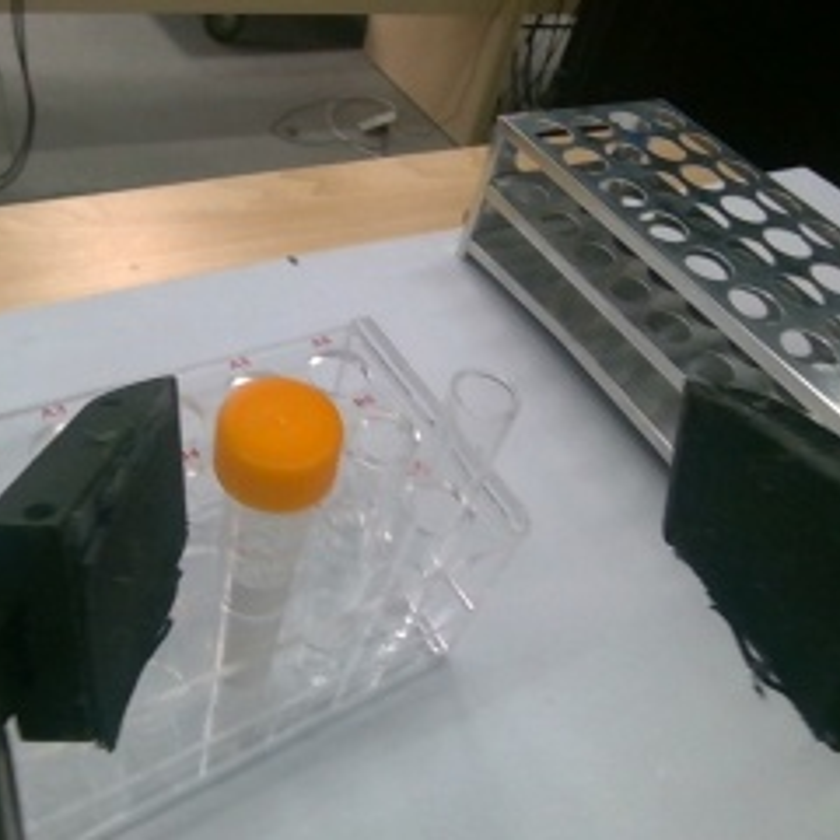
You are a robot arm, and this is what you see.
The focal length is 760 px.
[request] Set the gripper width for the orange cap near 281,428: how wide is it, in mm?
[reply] 20
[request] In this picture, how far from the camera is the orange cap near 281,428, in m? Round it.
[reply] 0.12
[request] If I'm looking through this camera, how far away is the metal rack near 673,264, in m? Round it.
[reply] 0.27
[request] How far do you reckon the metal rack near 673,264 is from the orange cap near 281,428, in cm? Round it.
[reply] 20
